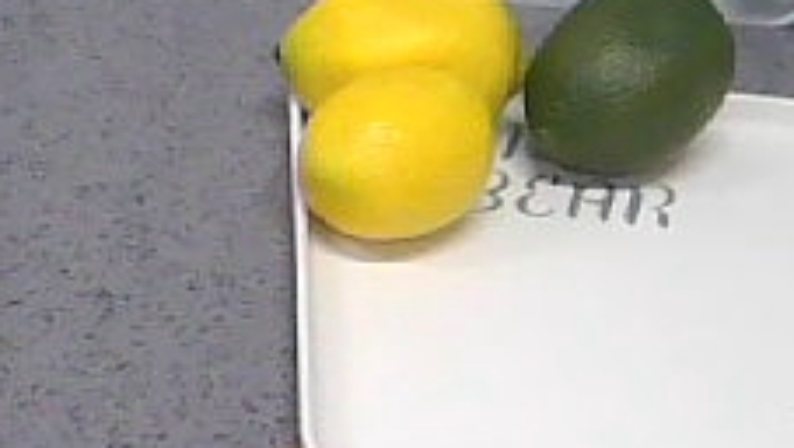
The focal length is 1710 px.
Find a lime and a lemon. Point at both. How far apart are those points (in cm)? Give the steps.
Lime: at (631, 71), depth ≈ 60.5 cm
Lemon: at (400, 152), depth ≈ 56.1 cm
Offset in the image plane ≈ 9.3 cm
Depth offset = 60.5 - 56.1 = 4.4 cm
Total distance = √(offset in the image plane² + depth offset²) = √(9.3² + 4.4²) = 10.3 cm
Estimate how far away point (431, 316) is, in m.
0.562
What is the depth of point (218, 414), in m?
0.514
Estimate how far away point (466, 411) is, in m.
0.525
